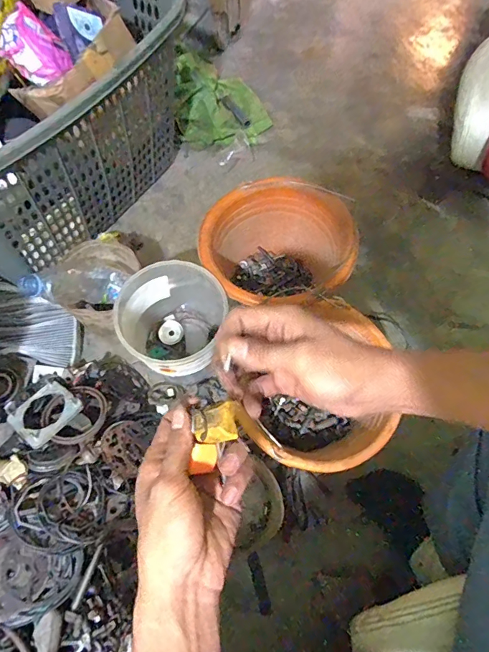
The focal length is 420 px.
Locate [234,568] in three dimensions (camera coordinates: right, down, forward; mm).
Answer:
(-16, 375, 645)

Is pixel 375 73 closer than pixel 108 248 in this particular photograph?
No

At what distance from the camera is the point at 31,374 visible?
735 mm

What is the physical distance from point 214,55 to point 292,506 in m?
1.056

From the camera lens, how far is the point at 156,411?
0.706m

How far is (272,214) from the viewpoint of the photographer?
0.762 metres

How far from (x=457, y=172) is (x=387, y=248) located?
22.8 cm

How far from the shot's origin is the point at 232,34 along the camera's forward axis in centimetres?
105.8

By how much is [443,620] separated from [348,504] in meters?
0.233

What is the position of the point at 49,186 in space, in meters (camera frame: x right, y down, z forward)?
(-0.293, -0.210, 0.630)

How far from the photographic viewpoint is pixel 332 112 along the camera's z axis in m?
1.020

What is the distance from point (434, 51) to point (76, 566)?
1.381m

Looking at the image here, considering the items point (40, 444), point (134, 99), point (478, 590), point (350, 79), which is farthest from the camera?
point (350, 79)

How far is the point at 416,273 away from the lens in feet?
2.862

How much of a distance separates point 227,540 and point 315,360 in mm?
150

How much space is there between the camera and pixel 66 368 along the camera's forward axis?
0.734 meters

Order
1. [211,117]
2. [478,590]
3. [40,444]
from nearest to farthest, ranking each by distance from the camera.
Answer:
[478,590], [40,444], [211,117]

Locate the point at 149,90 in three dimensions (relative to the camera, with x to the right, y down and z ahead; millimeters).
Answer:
(-161, -398, 706)

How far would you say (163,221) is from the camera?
0.875 meters

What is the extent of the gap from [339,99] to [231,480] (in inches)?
40.16

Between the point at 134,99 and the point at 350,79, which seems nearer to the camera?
the point at 134,99

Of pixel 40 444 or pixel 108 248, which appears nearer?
pixel 40 444

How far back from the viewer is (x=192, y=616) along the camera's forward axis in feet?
0.910
